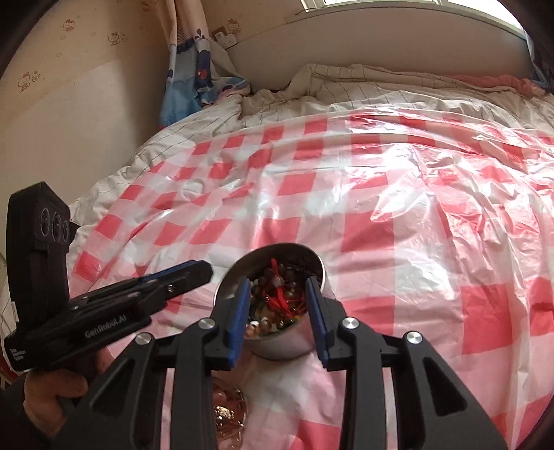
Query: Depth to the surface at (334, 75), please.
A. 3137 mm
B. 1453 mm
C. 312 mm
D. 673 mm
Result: D.
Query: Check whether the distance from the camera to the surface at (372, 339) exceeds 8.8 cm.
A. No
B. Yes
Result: A.
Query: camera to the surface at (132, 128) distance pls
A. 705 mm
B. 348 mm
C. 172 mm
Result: A.
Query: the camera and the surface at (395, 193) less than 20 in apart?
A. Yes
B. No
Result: A.
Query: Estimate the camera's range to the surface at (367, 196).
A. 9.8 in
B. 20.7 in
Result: A.
